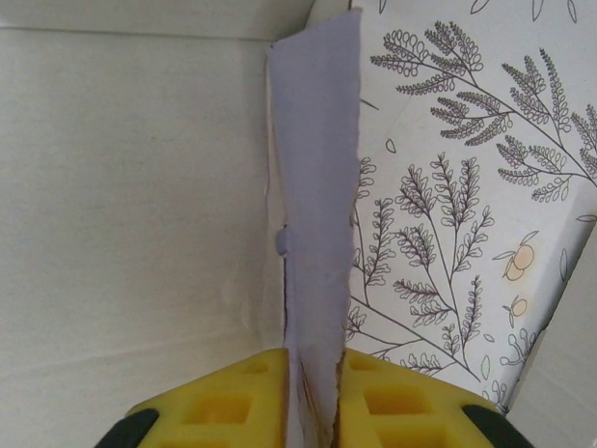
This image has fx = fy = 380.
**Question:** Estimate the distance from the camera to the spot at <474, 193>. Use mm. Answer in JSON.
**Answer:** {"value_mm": 113}

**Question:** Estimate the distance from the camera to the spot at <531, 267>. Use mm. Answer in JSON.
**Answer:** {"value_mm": 131}

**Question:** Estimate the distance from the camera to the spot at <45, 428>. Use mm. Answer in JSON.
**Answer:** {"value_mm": 92}

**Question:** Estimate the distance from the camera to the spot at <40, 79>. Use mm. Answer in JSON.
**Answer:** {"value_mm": 72}

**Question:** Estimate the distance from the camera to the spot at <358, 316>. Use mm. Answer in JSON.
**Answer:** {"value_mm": 112}

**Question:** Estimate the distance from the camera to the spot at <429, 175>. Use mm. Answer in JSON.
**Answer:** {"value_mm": 106}

